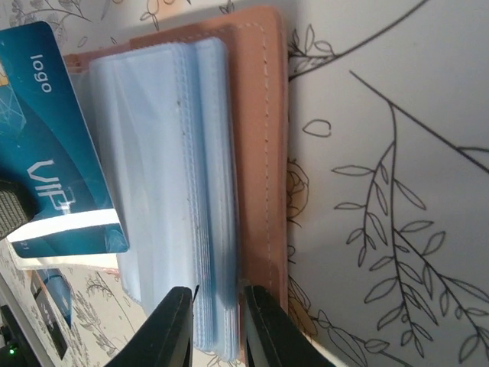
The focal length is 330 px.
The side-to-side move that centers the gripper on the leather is 9 mm to the right.
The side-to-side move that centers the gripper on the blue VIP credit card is 73 mm to the left.
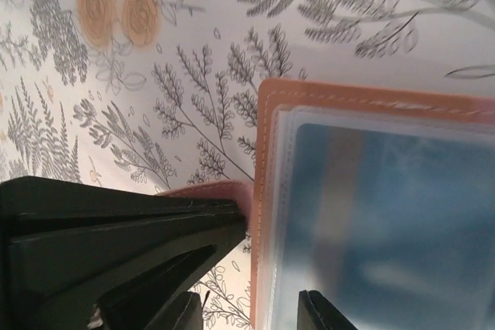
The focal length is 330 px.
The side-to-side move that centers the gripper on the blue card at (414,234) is 46 mm to the right.
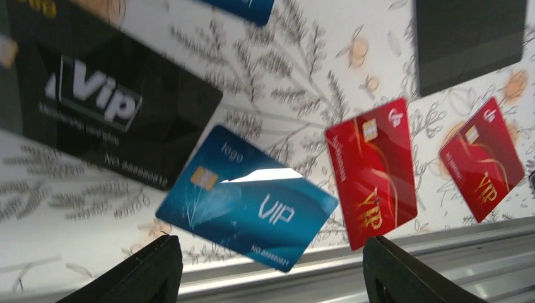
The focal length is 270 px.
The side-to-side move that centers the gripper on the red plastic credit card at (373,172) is 59 mm to the right.
